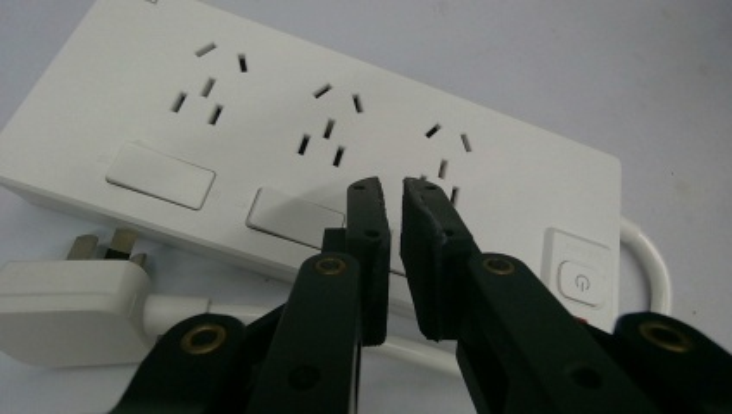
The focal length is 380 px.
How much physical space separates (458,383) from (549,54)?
0.171 meters

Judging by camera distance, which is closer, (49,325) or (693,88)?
(49,325)

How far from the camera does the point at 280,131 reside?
5.01 inches

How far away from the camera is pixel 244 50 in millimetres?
134

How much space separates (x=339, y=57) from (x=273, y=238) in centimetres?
7.3

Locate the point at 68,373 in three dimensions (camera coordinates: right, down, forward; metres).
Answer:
(-0.093, 0.052, 0.116)

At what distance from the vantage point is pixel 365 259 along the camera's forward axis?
7.7 cm

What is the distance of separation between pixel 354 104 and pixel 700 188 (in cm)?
18.8

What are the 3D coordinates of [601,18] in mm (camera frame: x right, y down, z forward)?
(137, -110, 217)

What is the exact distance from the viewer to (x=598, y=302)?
0.131 metres

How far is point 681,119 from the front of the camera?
20.6cm

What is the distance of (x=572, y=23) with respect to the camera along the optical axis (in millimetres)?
210

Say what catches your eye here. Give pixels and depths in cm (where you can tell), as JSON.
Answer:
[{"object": "white cord", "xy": [644, 259]}, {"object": "square power button", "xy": [580, 280], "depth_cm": 13.2}]

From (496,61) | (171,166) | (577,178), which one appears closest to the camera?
(171,166)

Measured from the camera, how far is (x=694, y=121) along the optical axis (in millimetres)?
208

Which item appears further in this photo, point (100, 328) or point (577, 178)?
point (577, 178)

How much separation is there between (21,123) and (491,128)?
15.6cm

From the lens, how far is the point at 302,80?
13.5 cm
